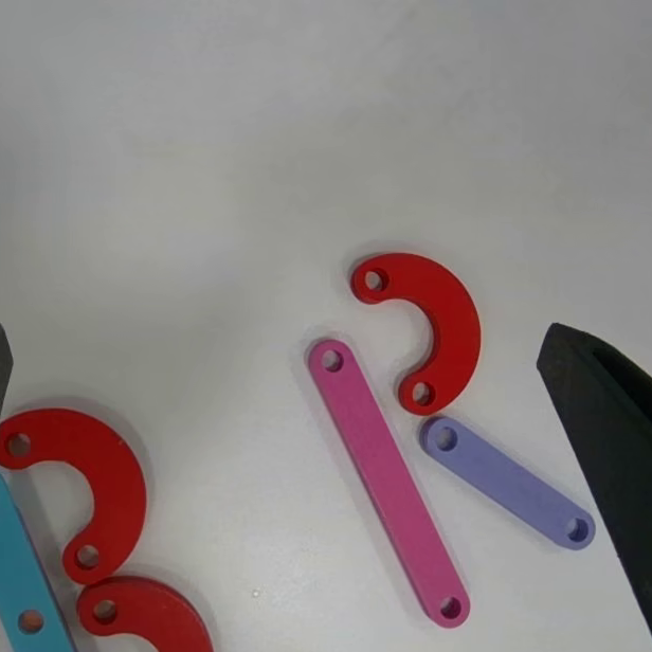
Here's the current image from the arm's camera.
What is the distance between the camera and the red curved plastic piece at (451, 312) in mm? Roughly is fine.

283 millimeters.

